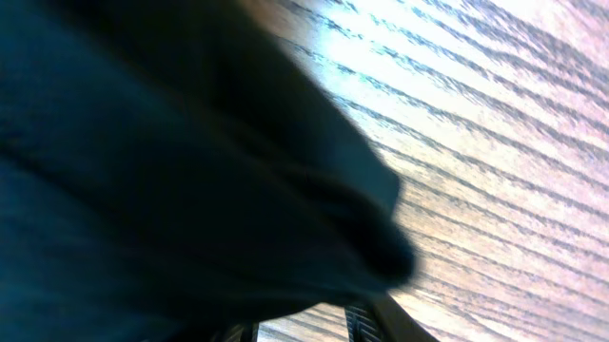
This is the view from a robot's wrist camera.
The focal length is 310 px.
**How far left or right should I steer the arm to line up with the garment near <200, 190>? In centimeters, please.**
left by 3.0

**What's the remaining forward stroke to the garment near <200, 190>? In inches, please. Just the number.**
0.4

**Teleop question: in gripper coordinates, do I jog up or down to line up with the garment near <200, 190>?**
up

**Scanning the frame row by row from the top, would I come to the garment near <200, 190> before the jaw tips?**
yes

